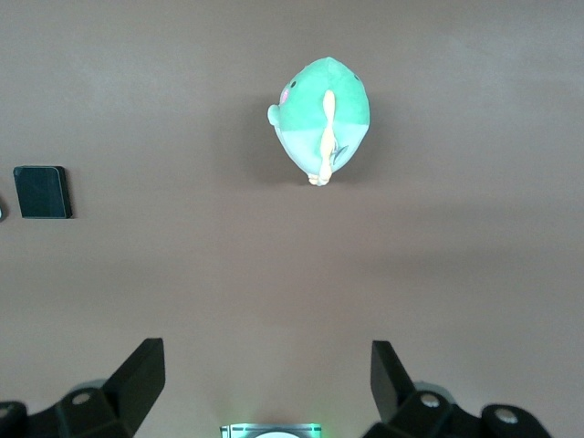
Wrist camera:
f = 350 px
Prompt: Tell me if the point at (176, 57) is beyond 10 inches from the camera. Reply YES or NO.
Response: YES.

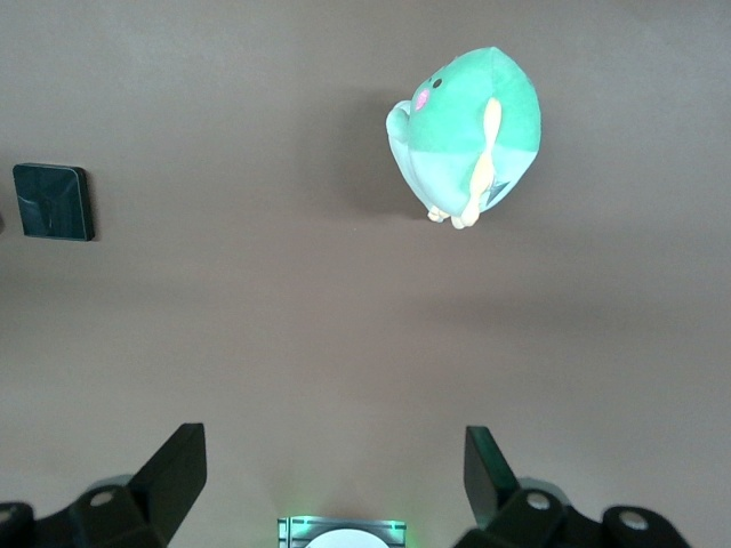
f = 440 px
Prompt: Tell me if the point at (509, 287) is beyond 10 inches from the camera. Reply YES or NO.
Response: YES.

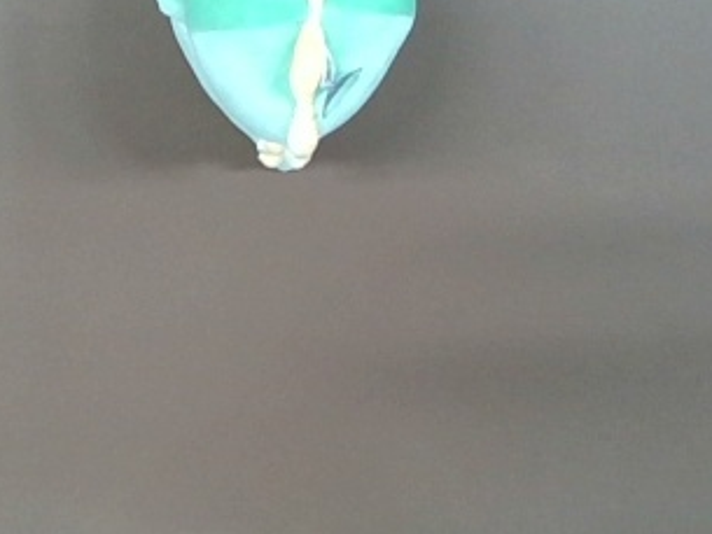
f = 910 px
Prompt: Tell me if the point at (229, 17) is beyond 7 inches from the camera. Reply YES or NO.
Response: YES.

